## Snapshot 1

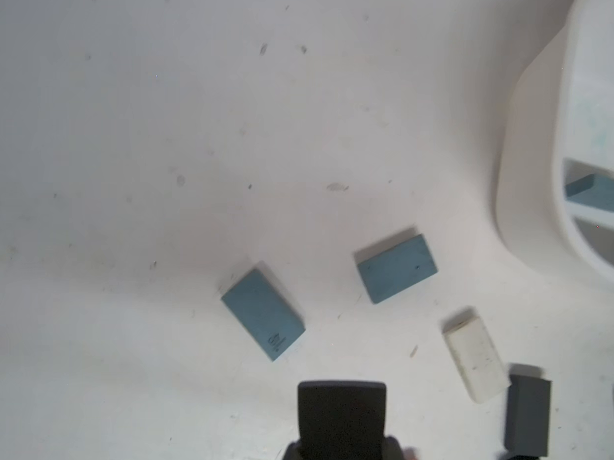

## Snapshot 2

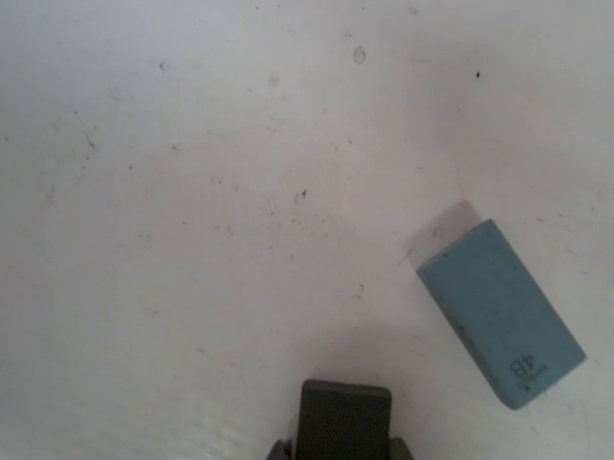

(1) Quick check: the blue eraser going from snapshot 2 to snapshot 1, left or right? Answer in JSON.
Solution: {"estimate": "left"}
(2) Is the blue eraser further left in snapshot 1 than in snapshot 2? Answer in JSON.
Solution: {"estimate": "yes"}
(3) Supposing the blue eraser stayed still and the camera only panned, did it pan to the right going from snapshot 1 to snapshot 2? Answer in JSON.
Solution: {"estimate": "no"}
